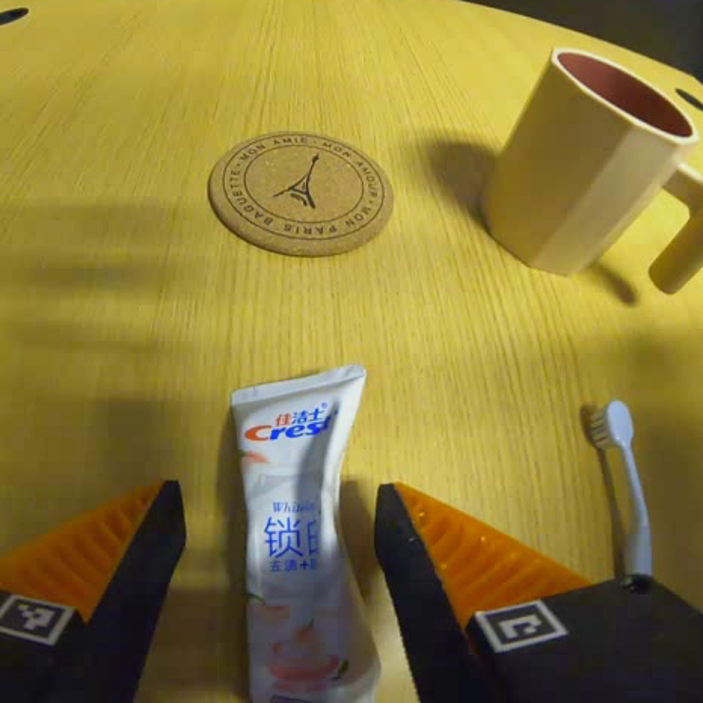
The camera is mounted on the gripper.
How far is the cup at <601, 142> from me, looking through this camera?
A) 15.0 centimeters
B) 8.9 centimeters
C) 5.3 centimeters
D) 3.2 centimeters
A) 15.0 centimeters
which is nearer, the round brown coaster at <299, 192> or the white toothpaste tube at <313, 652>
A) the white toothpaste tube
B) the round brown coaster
A) the white toothpaste tube
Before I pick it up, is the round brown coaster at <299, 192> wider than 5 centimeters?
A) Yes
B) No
A) Yes
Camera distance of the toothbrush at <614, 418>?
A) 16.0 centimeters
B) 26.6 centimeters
A) 16.0 centimeters
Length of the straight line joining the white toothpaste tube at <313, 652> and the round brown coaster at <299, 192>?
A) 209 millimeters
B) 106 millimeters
A) 209 millimeters
